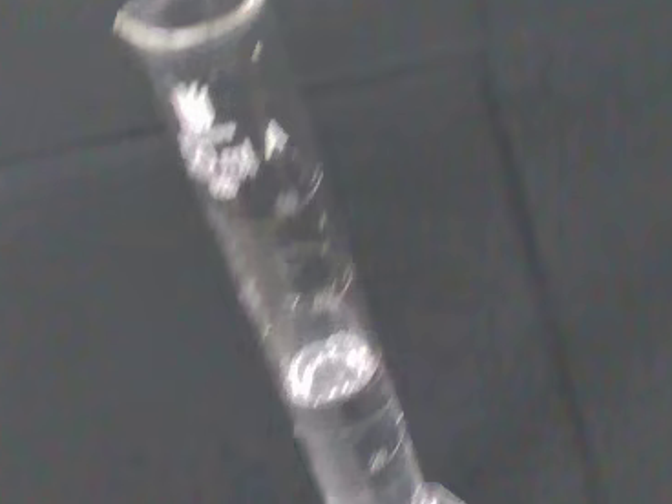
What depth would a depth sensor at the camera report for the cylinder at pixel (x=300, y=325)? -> 256 mm
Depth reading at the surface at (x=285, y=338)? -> 260 mm
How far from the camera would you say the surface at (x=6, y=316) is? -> 483 mm
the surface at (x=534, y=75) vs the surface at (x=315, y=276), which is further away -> the surface at (x=534, y=75)
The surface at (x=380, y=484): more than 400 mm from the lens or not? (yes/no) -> no
